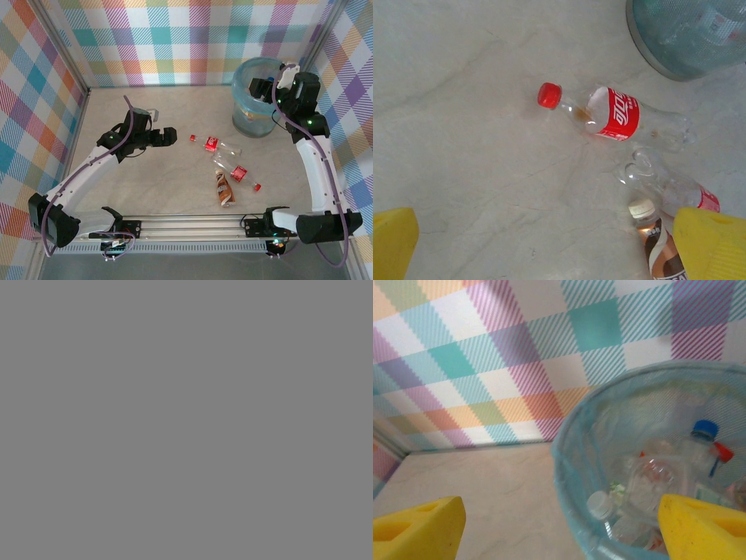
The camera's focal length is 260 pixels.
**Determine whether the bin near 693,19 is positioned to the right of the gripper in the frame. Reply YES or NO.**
YES

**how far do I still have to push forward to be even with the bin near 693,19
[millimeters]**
315 millimetres

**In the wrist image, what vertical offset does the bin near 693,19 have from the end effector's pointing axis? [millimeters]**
49 millimetres up

